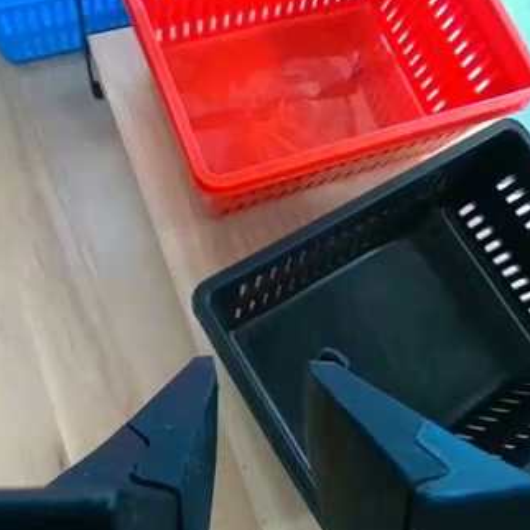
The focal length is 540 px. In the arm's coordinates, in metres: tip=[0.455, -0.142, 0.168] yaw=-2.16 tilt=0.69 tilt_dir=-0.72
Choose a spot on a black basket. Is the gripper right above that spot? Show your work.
Black basket: pixel (460, 278)
Going straight down, the gripper lands at: (196, 430)
Error right in the picture: about 0.136 m
Error up in the picture: about 0.078 m
Picture right, in the arm's axes = (cos(yaw), sin(yaw)) = (cos(-2.16), sin(-2.16)) = (-0.556, -0.831)
Picture up, in the arm's axes = (-sin(yaw), cos(yaw)) = (0.831, -0.556)
Move = error right * picture right + error up * picture up = 0.136 * (-0.556, -0.831) + 0.078 * (0.831, -0.556) = (-0.011, -0.156) m
Target = tip + move = (0.455, -0.142) + (-0.011, -0.156) = (0.444, -0.298) m
Length of the move = sqrt((-0.011)^2 + (-0.156)^2) = 0.156 m
Lined up (within 0.02 m)? 0.156 >= 0.02, so no
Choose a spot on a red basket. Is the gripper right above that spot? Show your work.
Red basket: pixel (321, 81)
Going straight down, the gripper lands at: (196, 430)
Error right in the picture: about 0.068 m
Error up in the picture: about 0.198 m
Picture right, in the arm's axes = (cos(yaw), sin(yaw)) = (cos(-2.16), sin(-2.16)) = (-0.556, -0.831)
Picture up, in the arm's axes = (-sin(yaw), cos(yaw)) = (0.831, -0.556)
Move = error right * picture right + error up * picture up = 0.068 * (-0.556, -0.831) + 0.198 * (0.831, -0.556) = (0.127, -0.167) m
Target = tip + move = (0.455, -0.142) + (0.127, -0.167) = (0.582, -0.309) m
Length of the move = sqrt(0.127^2 + (-0.167)^2) = 0.210 m
Lined up (within 0.02 m)? 0.210 >= 0.02, so no
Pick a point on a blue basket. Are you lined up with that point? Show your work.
Blue basket: pixel (25, 15)
Going straight down, the gripper lands at: (196, 430)
Error right in the picture: about -0.099 m
Error up in the picture: about 0.211 m
Picture right, in the arm's axes = (cos(yaw), sin(yaw)) = (cos(-2.16), sin(-2.16)) = (-0.556, -0.831)
Picture up, in the arm's axes = (-sin(yaw), cos(yaw)) = (0.831, -0.556)
Move = error right * picture right + error up * picture up = -0.099 * (-0.556, -0.831) + 0.211 * (0.831, -0.556) = (0.230, -0.035) m
Target = tip + move = (0.455, -0.142) + (0.230, -0.035) = (0.685, -0.177) m
Length of the move = sqrt(0.230^2 + (-0.035)^2) = 0.233 m
Lined up (within 0.02 m)? 0.233 >= 0.02, so no
